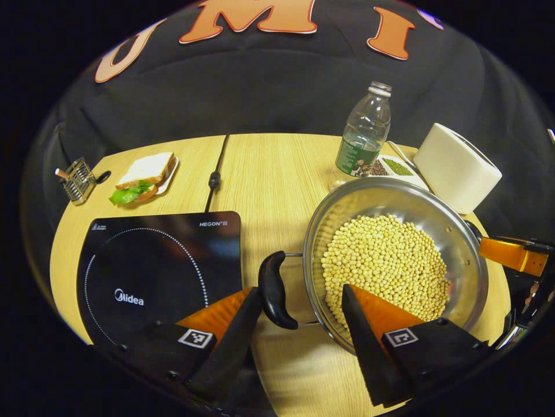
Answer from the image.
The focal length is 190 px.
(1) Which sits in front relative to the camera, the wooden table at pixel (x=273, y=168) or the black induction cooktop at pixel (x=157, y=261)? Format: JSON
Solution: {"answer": "black induction cooktop"}
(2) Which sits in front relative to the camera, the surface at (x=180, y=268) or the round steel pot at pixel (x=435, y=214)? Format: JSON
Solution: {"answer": "surface at (x=180, y=268)"}
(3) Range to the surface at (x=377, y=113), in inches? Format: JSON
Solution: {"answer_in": 7.2}
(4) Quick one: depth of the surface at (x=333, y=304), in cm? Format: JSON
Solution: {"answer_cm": 16.8}
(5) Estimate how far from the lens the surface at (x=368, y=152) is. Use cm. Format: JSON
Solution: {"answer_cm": 22.6}
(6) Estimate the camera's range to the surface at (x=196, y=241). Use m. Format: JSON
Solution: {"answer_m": 0.191}
